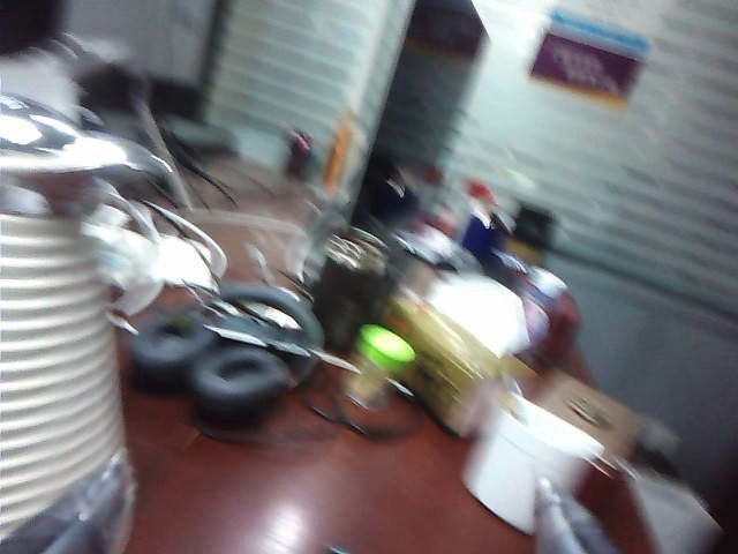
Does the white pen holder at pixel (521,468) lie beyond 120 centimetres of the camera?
No
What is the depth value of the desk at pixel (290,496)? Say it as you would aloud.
Forty-four centimetres
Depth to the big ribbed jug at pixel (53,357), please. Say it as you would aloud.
Twenty-six centimetres
